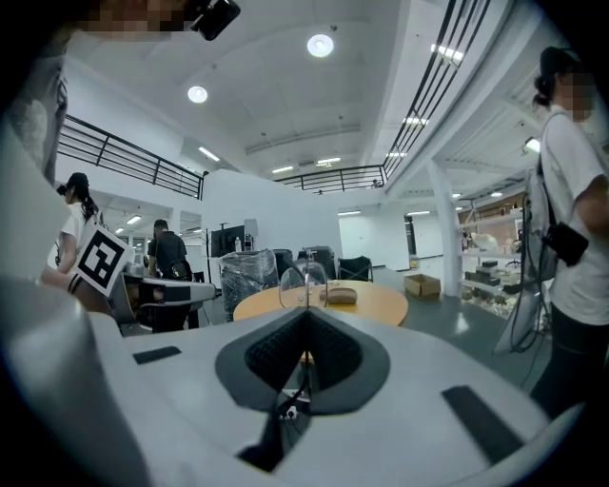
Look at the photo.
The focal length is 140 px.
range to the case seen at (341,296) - 720mm
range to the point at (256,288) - 1600mm
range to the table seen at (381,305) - 618mm
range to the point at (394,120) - 4118mm
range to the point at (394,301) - 642mm
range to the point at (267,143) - 5867mm
